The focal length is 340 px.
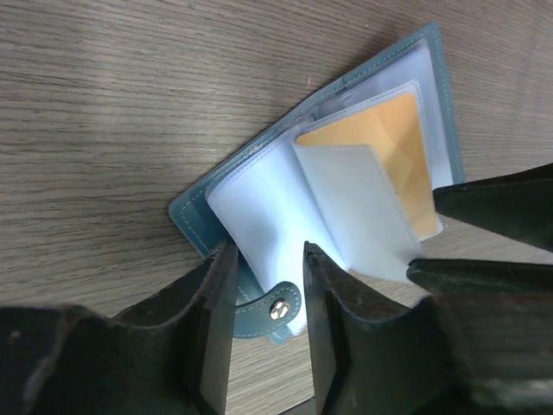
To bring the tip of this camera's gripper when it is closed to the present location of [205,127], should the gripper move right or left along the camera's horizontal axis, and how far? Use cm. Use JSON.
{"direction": "left", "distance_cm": 2.5}

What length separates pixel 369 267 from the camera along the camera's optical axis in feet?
0.56

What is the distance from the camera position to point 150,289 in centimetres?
13.9

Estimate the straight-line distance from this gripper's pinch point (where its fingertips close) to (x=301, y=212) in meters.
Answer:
0.02

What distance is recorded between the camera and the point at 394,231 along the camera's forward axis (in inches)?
5.74

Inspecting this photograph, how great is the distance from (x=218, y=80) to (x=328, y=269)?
84mm

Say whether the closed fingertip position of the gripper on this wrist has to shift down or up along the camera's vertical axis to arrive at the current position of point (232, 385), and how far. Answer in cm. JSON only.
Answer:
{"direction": "down", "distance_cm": 7.5}

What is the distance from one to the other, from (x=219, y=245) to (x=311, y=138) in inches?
2.33

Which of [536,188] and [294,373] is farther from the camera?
[294,373]

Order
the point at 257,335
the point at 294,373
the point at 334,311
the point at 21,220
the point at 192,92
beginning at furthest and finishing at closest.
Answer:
the point at 294,373, the point at 257,335, the point at 192,92, the point at 21,220, the point at 334,311

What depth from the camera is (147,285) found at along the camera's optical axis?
0.453ft

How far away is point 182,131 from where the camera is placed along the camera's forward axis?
130mm

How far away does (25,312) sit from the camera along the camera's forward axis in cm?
3.3

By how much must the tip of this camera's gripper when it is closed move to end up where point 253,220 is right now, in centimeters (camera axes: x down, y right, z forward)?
(-1.3, -0.7, -0.5)

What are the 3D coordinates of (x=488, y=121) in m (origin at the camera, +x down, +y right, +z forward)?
(-0.068, 0.163, 0.259)

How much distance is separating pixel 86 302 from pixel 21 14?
9.5cm

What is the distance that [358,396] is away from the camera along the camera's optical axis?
6.7 cm

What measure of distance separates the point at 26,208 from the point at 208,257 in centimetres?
6.1

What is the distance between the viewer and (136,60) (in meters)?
0.12

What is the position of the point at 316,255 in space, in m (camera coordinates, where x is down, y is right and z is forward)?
(0.017, 0.014, 0.122)

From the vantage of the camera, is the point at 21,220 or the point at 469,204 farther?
the point at 469,204

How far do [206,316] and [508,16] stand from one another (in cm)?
28.7

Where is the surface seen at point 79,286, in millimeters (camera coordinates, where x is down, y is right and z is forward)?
(28, -73, 123)

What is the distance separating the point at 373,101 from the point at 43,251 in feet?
0.44

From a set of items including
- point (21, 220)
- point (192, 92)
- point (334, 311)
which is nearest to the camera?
point (334, 311)

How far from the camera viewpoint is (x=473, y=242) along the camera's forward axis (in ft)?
0.98

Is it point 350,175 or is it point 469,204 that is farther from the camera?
point 469,204
